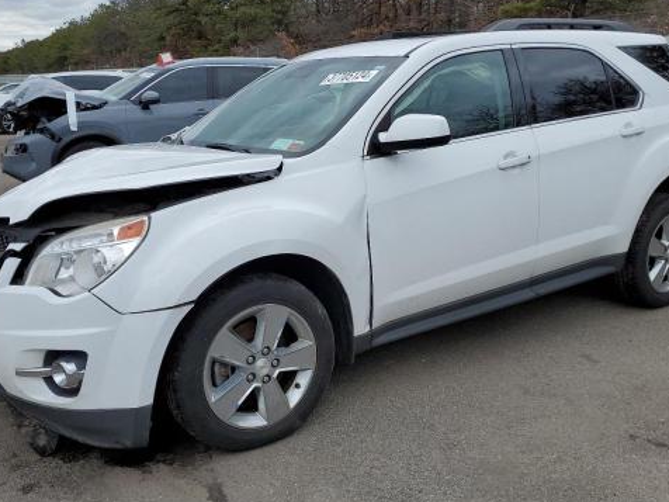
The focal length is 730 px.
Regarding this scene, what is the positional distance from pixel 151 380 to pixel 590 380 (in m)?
2.28

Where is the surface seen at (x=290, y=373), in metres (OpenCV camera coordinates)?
(-0.20, 0.55, 3.27)

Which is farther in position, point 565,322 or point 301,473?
point 565,322

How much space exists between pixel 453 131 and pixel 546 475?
1715mm

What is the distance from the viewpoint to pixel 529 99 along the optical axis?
4.04 metres

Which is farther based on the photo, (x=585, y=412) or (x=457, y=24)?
(x=457, y=24)

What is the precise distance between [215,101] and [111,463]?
7104 mm

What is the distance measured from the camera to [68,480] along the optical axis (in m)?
2.95

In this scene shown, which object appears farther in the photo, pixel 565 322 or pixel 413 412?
pixel 565 322

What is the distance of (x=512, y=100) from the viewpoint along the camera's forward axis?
3.97m

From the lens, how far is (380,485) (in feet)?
9.46

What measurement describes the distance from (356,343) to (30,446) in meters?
1.52

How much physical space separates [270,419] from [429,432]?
2.38 feet

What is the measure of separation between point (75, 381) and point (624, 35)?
153 inches

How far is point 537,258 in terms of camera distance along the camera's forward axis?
13.3 ft

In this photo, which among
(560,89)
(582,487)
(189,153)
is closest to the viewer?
(582,487)

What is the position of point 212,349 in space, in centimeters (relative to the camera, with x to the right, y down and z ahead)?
(-49, 39, 293)

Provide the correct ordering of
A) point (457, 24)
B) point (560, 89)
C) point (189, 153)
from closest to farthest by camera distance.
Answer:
1. point (189, 153)
2. point (560, 89)
3. point (457, 24)

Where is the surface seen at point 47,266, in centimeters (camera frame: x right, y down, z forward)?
(-112, 6, 284)

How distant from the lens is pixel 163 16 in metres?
52.5

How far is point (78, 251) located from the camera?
2.80m

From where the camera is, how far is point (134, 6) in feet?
201

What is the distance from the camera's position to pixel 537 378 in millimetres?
3854
